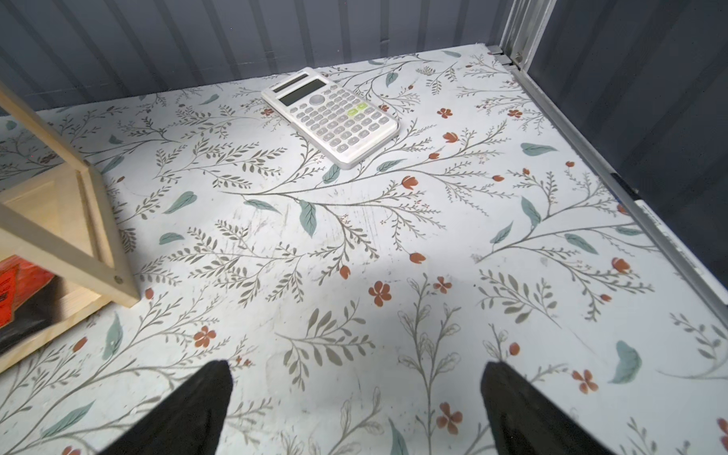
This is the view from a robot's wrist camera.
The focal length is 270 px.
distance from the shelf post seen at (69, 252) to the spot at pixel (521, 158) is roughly 358mm
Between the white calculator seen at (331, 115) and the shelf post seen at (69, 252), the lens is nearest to the shelf post.
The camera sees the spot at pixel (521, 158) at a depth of 265mm.
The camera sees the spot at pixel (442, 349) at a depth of 178mm.
